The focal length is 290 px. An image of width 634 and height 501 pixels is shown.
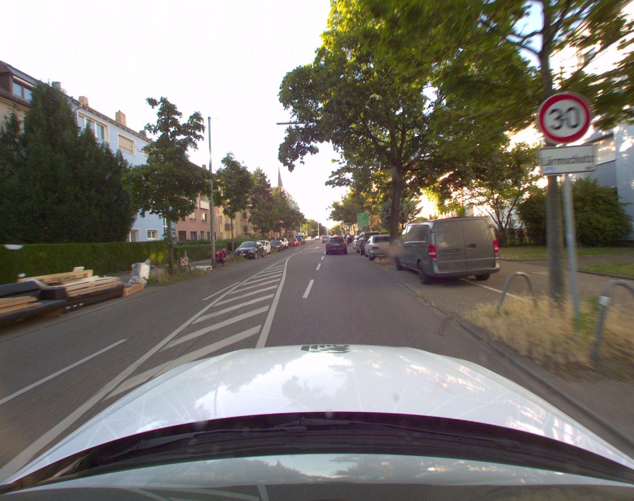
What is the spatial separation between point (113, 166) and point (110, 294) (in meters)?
11.7

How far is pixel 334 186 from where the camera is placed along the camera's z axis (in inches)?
1016

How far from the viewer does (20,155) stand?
625 inches

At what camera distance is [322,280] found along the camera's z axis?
9949mm

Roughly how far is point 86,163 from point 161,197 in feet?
23.1

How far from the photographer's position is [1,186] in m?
14.2

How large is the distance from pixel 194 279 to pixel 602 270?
14.2 meters

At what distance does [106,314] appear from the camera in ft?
24.2

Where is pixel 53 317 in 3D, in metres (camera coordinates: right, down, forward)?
(-6.38, 1.58, 7.36)

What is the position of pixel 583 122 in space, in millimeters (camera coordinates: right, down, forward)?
(3085, -1467, 3280)

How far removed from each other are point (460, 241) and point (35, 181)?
19.0m

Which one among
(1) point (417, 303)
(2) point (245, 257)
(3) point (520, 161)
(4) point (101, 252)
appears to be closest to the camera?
(1) point (417, 303)

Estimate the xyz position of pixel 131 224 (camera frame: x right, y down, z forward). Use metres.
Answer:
(-11.75, -1.67, 18.82)

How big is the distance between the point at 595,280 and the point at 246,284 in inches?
384

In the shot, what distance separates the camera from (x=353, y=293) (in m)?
7.63

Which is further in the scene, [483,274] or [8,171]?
[8,171]

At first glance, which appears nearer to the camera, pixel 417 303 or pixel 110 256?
pixel 417 303

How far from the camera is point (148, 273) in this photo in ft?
38.4

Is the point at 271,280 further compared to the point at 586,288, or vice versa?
the point at 271,280

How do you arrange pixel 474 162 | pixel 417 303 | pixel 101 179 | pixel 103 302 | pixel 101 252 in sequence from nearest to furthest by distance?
pixel 417 303 < pixel 103 302 < pixel 474 162 < pixel 101 252 < pixel 101 179

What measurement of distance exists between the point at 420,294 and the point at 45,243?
1744 centimetres

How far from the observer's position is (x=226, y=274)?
14253 millimetres

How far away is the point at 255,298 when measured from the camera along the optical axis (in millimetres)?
7489
